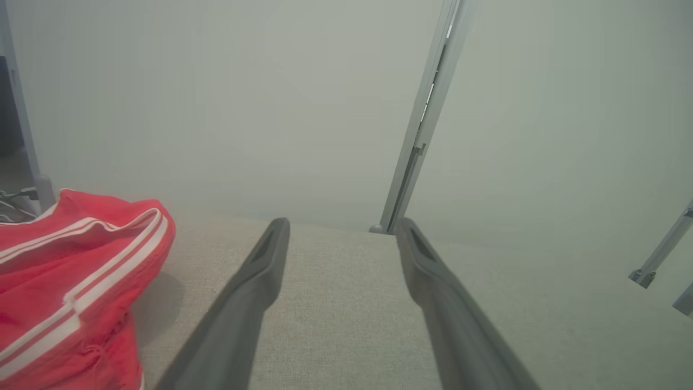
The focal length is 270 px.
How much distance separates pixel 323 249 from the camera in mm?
394

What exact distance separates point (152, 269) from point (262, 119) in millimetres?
508

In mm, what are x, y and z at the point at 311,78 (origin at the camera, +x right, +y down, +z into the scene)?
(-78, -257, 625)

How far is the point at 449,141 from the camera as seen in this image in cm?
71.5

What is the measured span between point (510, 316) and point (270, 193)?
59.1 cm

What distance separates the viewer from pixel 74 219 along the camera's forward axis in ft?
0.71

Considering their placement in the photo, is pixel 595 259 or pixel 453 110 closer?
pixel 453 110

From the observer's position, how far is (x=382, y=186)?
0.75 meters

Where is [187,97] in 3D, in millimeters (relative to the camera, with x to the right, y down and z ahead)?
(-369, -213, 618)

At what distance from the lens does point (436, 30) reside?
60.6 cm

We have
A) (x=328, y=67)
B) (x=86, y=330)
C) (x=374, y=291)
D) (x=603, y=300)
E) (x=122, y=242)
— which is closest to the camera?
(x=86, y=330)

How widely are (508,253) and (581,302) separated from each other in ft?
0.46

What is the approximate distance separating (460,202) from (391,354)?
24.58 inches

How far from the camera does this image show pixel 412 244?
88mm

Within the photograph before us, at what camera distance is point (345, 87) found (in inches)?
25.10

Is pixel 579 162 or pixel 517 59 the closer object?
pixel 517 59

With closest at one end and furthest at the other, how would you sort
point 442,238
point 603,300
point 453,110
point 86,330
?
point 86,330 → point 603,300 → point 453,110 → point 442,238

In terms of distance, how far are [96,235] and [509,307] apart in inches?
17.65

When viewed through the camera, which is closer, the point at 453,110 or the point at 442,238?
the point at 453,110

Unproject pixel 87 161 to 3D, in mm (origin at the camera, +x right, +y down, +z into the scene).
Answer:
(-657, -71, 660)

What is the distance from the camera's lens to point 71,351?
0.15 meters

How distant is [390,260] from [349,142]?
372 millimetres

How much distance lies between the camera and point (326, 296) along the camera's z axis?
11.79 inches
